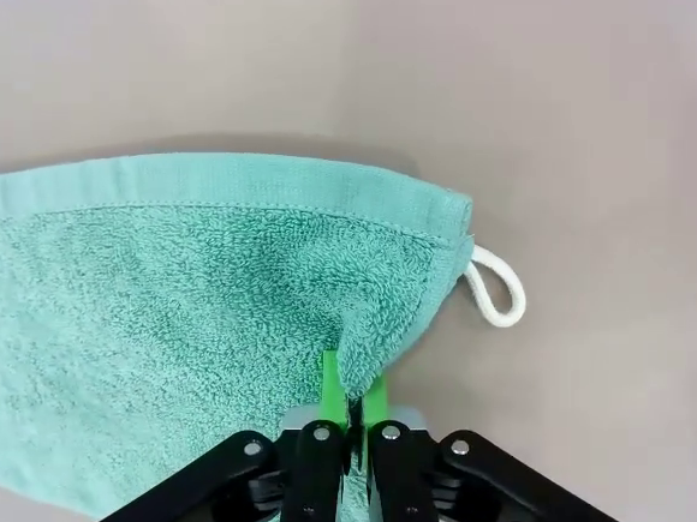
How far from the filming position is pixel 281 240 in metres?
0.13

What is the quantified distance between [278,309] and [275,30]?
0.09 metres

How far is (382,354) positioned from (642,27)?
15.4cm

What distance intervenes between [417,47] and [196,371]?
0.13 m

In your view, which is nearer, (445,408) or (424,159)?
(424,159)

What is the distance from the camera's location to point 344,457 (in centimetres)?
10.1

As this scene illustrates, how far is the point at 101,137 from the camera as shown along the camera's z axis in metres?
0.13

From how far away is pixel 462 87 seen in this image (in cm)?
13.0

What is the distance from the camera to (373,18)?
0.12 m

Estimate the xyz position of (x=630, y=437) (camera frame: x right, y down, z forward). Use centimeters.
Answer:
(14.1, 8.8, 17.2)

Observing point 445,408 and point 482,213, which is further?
point 445,408

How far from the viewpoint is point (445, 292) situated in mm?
130

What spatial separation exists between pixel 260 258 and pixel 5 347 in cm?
13.0

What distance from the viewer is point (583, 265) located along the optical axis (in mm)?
147

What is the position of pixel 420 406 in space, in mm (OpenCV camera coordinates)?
(29, 58, 165)

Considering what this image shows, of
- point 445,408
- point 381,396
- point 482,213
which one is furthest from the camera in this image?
point 445,408

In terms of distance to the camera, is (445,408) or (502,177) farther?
(445,408)

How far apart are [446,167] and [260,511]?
116mm

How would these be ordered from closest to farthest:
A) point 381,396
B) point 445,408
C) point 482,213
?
point 381,396 → point 482,213 → point 445,408

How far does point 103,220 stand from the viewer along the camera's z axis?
13.2 centimetres

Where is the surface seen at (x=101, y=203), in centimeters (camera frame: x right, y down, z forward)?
(-8.4, -2.0, 13.1)

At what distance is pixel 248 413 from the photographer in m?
0.15

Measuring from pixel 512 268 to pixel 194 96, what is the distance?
0.410 ft
